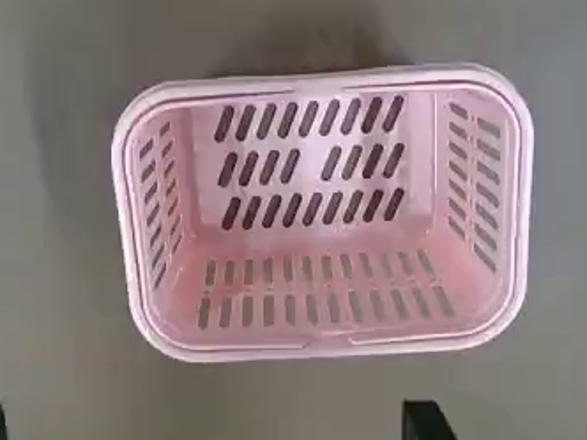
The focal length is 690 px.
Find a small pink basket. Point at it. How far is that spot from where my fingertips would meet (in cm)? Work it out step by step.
Where the fingertips would meet: at (210, 407), depth ≈ 15.6 cm
Small pink basket: at (338, 212), depth ≈ 61.5 cm
Ahead = object depth - fingertip depth = 61.5 - 15.6 = 45.9 cm
Right of the fingertips ≈ 8.9 cm
Down from the fingertips ≈ -1.4 cm
Straight-line distance = sqrt(ahead^2 + right^2 + down^2) = sqrt(45.9^2 + 8.9^2 + (-1.4)^2) = 46.8 cm
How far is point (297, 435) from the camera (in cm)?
67.7
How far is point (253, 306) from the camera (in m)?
0.533
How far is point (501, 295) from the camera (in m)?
0.475
